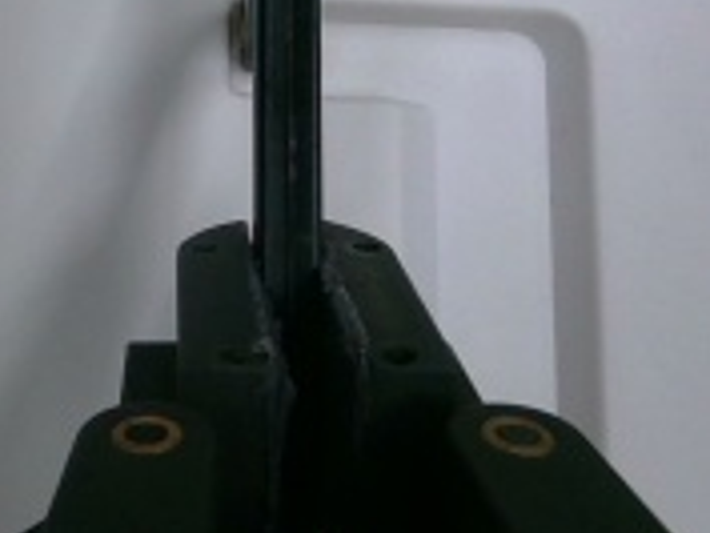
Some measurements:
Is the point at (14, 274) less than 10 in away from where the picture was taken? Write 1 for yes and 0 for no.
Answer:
1
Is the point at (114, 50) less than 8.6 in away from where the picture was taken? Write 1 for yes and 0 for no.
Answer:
1
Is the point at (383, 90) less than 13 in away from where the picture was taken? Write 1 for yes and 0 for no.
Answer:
1
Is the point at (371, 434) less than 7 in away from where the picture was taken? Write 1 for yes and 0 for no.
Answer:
1
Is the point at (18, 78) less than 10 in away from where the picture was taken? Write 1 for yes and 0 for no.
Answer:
1
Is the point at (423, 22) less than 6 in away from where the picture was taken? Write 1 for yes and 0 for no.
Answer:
0
